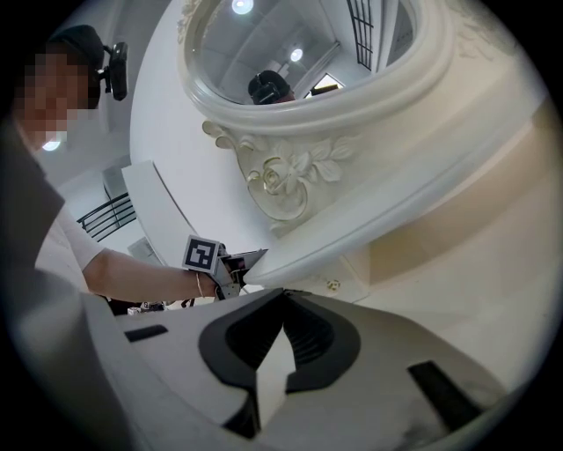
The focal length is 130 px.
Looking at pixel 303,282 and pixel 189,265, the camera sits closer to pixel 303,282.
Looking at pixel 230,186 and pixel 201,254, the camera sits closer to pixel 201,254.
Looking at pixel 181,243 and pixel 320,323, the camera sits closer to pixel 320,323.
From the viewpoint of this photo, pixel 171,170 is 586 mm away.
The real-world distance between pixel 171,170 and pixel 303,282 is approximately 863 mm.
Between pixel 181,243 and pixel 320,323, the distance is 880 mm.
